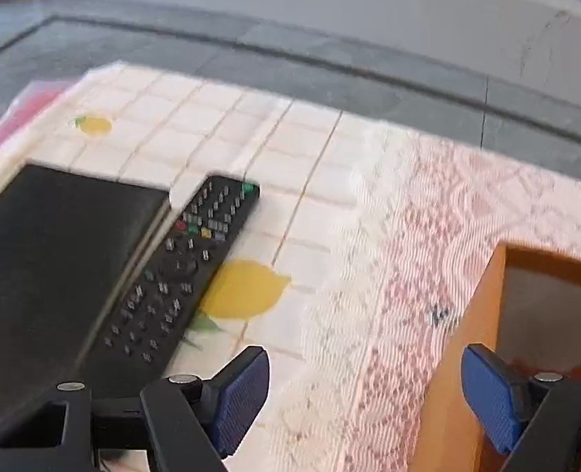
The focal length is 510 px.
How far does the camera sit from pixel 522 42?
1.334 metres

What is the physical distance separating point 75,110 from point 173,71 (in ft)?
3.195

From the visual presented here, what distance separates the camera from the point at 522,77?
139.7 cm

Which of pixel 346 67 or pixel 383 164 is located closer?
pixel 383 164

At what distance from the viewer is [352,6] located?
1.458m

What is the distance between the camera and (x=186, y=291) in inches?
10.94

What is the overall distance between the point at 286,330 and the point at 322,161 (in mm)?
158

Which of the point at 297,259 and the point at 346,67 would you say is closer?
the point at 297,259

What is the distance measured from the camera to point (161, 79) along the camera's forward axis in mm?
474

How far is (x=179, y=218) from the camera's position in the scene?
319 millimetres

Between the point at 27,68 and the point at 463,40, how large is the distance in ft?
4.276

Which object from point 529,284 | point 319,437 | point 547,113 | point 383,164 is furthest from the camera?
point 547,113

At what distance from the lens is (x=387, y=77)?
4.493ft

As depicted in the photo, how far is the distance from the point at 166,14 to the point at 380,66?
766mm

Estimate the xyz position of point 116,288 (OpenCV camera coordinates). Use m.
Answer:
(-0.098, 0.029, 0.278)

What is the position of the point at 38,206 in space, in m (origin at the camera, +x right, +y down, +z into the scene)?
(-0.172, -0.020, 0.321)

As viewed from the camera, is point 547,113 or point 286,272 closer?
point 286,272

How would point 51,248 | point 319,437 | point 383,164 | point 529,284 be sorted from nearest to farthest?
point 529,284, point 319,437, point 51,248, point 383,164

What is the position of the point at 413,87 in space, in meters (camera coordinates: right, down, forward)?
(0.326, -0.406, 1.340)

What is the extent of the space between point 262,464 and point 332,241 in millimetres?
153

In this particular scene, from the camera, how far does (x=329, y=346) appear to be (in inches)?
10.71

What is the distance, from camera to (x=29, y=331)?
25.2cm
